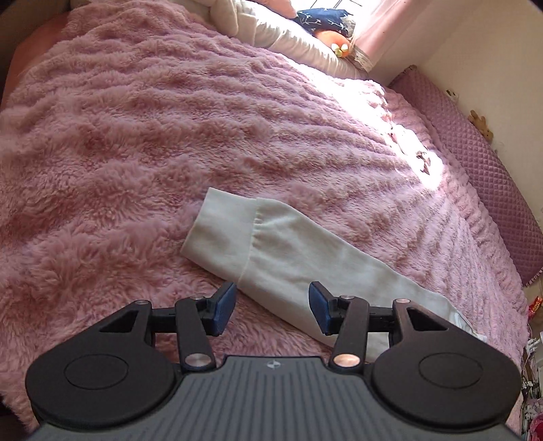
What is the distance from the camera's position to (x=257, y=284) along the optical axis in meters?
0.219

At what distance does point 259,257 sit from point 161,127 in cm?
18.3

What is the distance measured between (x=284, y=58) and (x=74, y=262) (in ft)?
3.103

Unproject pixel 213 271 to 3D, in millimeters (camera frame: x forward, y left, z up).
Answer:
(207, 50, -39)

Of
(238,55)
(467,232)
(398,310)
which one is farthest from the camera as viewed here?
(467,232)

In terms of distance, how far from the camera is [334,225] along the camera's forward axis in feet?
1.126

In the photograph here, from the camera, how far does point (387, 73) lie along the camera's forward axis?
1589mm

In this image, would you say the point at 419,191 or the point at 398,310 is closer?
the point at 398,310

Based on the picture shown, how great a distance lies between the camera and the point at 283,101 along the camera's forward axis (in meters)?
0.525

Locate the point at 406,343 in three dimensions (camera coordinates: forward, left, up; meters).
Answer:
(0.061, -0.039, -0.035)

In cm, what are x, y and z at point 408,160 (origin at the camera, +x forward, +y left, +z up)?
(104.1, -63.9, 30.6)

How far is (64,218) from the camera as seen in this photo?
0.142m

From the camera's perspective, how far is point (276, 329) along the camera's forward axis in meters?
0.209

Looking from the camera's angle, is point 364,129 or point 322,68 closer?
point 364,129

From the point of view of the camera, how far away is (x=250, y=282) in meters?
0.218

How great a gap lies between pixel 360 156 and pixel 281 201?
34.9cm

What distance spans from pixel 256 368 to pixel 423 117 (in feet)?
6.960

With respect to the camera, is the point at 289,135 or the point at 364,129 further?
the point at 364,129

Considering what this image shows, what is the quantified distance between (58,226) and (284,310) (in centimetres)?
20.2

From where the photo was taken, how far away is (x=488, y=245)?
1.181 m

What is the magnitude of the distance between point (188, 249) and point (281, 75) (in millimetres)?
640

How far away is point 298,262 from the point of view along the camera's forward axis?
0.263 meters

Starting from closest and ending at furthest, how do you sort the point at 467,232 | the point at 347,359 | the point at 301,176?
the point at 347,359 → the point at 301,176 → the point at 467,232
